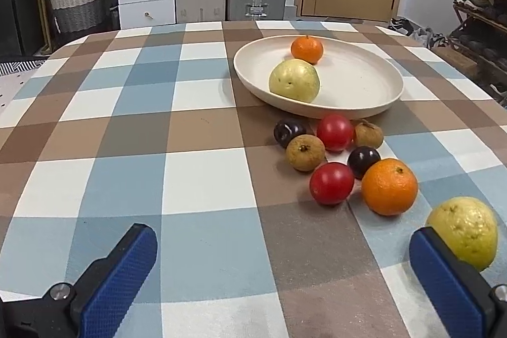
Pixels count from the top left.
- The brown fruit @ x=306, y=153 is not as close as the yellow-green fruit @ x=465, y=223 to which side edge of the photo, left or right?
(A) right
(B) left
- A
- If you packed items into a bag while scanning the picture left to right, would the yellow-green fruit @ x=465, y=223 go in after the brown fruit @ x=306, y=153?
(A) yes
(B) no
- A
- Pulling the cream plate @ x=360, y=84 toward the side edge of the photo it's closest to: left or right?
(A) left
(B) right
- B
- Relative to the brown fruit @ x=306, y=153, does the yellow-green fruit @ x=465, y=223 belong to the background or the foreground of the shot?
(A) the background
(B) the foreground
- B
